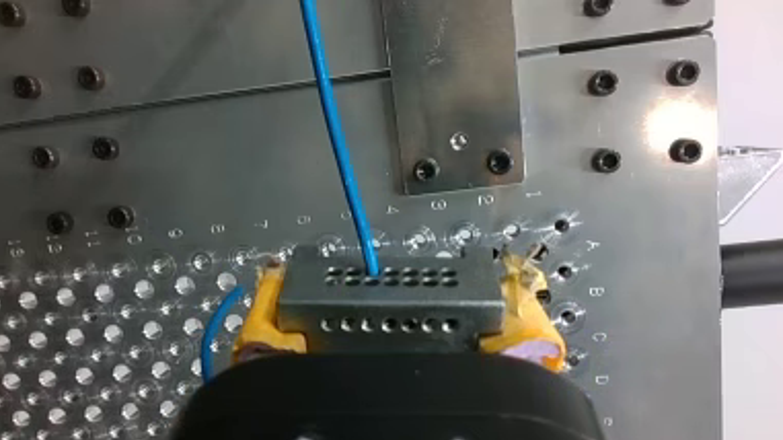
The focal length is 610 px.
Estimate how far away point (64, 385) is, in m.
0.306
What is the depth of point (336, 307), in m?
0.118
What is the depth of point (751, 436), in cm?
30.7
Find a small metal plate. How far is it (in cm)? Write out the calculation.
Location: (453, 56)
Endpoints: (396, 97), (516, 85)
Size in pixels = sqrt((516 - 396)**2 + (97 - 85)**2) = 121 px
Actual size ~ 4.9 cm
Distance = focal length * actual size / size in pixels = 610 * 4.9 / 121 = 24.7 cm
